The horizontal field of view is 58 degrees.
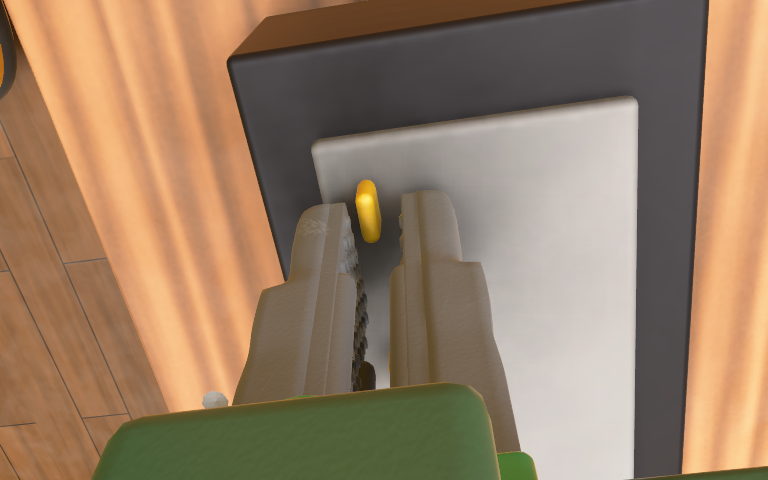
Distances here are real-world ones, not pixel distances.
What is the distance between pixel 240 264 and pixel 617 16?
13.8 centimetres

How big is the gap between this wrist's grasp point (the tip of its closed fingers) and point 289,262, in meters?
0.026

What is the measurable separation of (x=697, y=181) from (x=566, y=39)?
0.150 ft

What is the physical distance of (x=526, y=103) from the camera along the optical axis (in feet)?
0.489

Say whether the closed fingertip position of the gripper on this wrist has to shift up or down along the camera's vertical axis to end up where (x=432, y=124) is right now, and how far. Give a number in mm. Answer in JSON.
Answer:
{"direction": "up", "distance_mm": 27}

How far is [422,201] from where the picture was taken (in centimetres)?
14.4

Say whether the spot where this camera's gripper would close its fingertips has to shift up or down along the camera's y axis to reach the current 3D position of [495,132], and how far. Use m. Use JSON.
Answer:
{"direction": "up", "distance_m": 0.025}

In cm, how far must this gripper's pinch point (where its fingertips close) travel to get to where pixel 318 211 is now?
1.9

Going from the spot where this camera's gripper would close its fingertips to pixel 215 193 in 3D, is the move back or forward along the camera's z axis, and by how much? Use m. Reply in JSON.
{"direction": "forward", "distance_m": 0.056}

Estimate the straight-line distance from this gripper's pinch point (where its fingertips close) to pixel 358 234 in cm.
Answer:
0.7

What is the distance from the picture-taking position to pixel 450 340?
0.106 m

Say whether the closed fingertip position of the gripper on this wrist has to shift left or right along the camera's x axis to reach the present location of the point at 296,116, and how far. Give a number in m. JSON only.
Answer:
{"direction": "left", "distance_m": 0.019}

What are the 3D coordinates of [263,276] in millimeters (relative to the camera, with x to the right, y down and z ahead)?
(-39, 12, 228)

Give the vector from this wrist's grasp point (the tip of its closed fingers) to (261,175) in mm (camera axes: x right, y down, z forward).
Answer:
(-28, -17, 1)

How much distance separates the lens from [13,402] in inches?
49.21

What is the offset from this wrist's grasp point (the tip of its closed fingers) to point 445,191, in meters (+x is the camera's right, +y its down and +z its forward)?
(0.014, -0.013, -0.004)

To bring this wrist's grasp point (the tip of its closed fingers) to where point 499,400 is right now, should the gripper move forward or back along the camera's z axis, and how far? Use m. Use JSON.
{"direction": "back", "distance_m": 0.063}

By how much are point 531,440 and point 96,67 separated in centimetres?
15.9

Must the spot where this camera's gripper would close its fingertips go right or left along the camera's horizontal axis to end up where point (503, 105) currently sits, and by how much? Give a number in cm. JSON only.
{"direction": "right", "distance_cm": 2.6}

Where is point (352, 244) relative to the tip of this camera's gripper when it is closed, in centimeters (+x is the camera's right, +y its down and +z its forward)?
(-0.7, -0.1, -0.8)
